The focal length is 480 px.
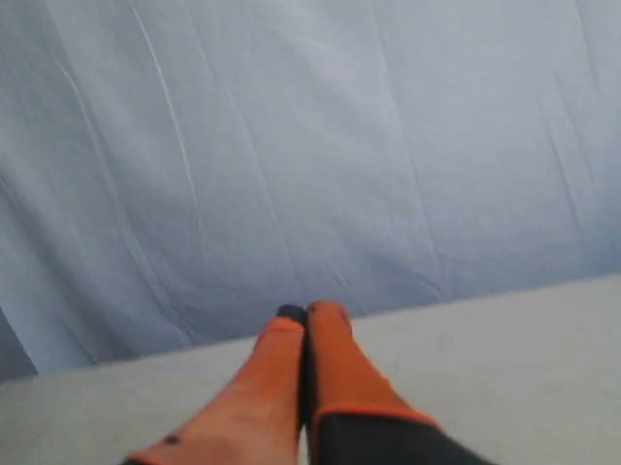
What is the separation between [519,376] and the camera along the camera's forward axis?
0.500m

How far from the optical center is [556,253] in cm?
80.6

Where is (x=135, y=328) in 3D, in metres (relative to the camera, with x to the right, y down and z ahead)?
(-0.351, 0.233, 0.972)

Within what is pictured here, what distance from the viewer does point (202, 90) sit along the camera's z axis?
0.805 metres

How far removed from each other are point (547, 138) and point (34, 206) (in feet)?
2.988

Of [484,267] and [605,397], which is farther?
[484,267]

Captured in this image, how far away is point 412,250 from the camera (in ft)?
2.760

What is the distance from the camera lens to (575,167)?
76.3 centimetres

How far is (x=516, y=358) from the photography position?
528 millimetres

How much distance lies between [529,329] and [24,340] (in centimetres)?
97.0

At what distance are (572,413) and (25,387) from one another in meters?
0.810

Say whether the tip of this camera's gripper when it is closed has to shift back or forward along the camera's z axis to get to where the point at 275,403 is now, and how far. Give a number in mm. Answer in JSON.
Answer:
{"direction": "back", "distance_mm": 47}

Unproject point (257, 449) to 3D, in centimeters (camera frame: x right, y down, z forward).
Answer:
(-0.6, 3.0, 6.1)

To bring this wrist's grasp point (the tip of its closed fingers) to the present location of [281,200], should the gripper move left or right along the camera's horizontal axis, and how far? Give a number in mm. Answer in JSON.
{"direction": "left", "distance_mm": 48}

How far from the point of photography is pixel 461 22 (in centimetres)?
72.4

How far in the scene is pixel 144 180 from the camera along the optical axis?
34.25 inches

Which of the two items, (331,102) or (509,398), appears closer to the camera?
(509,398)

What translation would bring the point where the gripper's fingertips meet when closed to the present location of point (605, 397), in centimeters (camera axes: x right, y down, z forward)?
(27.1, 13.6, 31.9)

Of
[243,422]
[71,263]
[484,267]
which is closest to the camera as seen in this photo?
[243,422]

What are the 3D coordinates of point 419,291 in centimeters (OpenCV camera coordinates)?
(19.8, 14.0, 86.1)

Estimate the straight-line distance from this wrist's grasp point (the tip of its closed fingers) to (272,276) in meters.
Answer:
0.782

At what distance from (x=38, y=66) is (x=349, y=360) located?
0.918 metres

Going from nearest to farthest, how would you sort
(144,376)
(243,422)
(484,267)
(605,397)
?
(243,422) < (605,397) < (144,376) < (484,267)

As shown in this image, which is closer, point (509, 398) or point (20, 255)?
point (509, 398)

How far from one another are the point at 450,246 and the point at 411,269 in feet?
0.259

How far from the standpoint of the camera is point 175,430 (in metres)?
0.569

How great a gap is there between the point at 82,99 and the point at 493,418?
78.4cm
